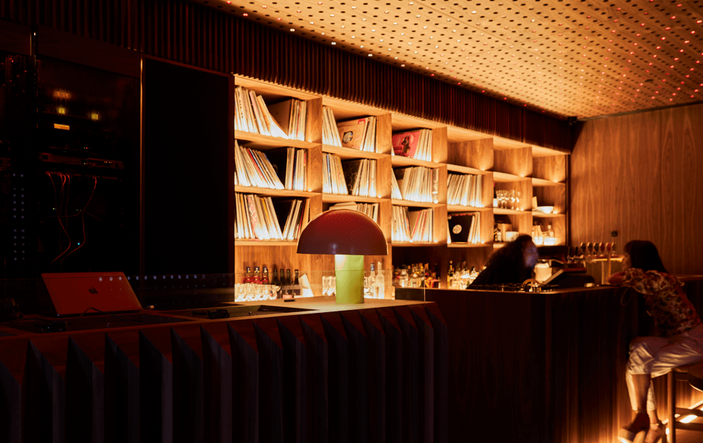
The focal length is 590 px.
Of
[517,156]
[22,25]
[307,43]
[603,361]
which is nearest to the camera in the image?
[22,25]

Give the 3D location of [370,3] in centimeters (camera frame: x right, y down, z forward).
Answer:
(11, -125, 341)

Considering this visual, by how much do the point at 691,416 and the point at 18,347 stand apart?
449cm

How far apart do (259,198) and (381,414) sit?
7.38 feet

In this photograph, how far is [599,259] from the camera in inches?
219

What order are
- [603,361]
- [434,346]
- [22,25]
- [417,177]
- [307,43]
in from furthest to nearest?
1. [417,177]
2. [307,43]
3. [603,361]
4. [22,25]
5. [434,346]

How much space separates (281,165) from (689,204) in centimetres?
418

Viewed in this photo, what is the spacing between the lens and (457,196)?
213 inches

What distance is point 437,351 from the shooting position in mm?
2227

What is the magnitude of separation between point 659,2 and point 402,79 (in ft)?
6.20

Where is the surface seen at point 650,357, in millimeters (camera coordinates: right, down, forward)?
(1778, 806, 3462)

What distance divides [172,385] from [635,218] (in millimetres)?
5754

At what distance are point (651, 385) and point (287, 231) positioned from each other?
250 centimetres

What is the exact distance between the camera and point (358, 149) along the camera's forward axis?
175 inches

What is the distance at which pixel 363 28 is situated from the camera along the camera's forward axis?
3.79m

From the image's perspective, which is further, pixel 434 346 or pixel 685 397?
pixel 685 397

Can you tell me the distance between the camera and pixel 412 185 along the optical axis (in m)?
5.00

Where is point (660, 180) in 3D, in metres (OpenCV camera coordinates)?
(3.14, -0.41, 5.95)

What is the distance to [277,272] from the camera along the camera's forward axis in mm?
3766

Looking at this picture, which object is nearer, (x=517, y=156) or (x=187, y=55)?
(x=187, y=55)

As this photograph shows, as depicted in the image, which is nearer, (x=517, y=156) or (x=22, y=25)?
(x=22, y=25)

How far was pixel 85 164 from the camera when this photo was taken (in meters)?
2.91

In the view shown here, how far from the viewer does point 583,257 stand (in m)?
5.58
